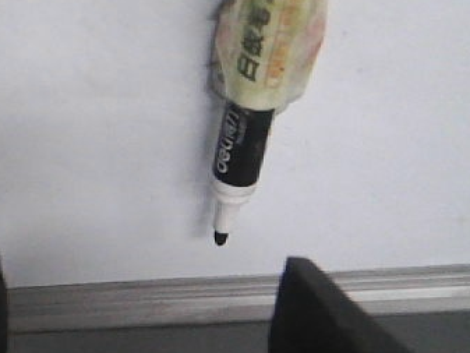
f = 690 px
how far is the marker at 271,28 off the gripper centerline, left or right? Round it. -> Right: 3 cm
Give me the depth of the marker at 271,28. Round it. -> Approximately 17 cm
